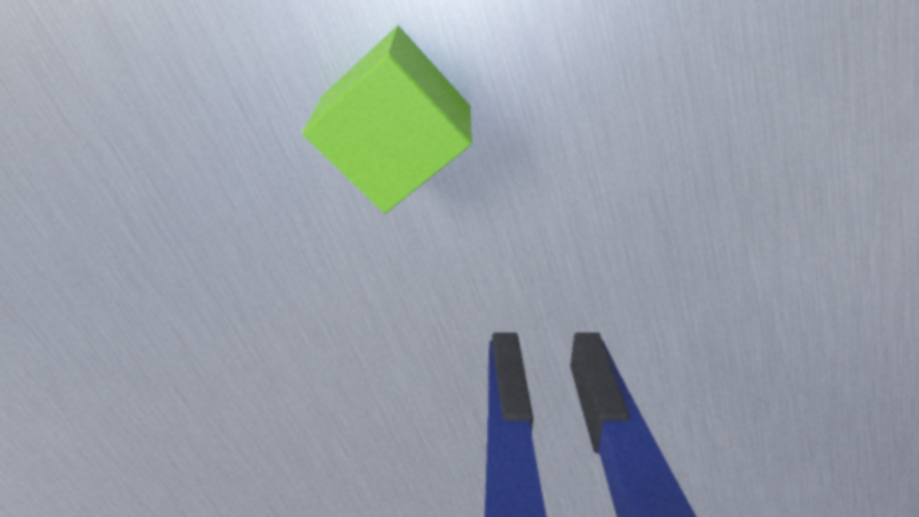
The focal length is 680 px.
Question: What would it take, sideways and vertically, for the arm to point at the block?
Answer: About 31 millimeters left and 29 millimeters up.

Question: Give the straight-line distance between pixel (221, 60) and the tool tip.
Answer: Pixel (221, 60) is 114 millimeters away.

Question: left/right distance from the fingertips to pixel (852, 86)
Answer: Something like 88 millimeters right.

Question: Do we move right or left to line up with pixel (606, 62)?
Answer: Right.

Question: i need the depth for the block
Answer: 156 millimeters or so.

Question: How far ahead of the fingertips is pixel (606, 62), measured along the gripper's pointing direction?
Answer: Pixel (606, 62) is 73 millimeters ahead.

